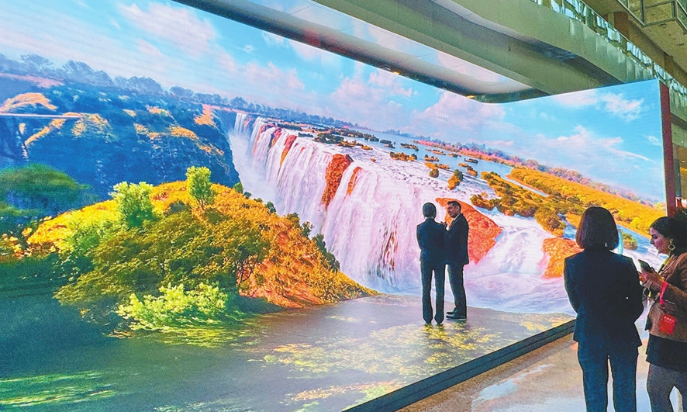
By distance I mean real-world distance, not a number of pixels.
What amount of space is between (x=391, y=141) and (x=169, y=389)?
591cm

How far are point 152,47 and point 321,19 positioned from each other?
183 cm

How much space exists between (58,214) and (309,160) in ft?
12.3

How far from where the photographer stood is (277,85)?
6283 millimetres

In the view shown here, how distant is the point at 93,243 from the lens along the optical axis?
4.69m

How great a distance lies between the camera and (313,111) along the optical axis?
272 inches

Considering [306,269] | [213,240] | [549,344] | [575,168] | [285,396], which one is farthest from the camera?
[575,168]

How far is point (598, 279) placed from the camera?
2.01 meters

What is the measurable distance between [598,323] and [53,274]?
4.45 metres

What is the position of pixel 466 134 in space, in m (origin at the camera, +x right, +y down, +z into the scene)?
(2.46, -1.41, 9.46)

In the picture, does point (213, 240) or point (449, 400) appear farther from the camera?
point (213, 240)

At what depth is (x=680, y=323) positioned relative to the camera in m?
2.10

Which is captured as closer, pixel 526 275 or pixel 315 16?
pixel 315 16

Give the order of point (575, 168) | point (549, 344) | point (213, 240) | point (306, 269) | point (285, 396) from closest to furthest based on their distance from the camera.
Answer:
1. point (285, 396)
2. point (549, 344)
3. point (213, 240)
4. point (306, 269)
5. point (575, 168)

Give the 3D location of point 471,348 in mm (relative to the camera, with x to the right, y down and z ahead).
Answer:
(1182, 1314, 4257)

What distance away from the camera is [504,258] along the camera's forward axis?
9.71 m

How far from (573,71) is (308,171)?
5.71 m

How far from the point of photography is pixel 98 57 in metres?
4.64

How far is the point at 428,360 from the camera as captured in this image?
155 inches

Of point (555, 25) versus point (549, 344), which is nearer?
point (549, 344)

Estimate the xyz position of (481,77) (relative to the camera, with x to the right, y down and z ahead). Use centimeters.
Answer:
(232, -214, 796)

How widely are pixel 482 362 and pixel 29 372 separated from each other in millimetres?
3730

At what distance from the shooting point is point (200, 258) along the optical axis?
5746mm
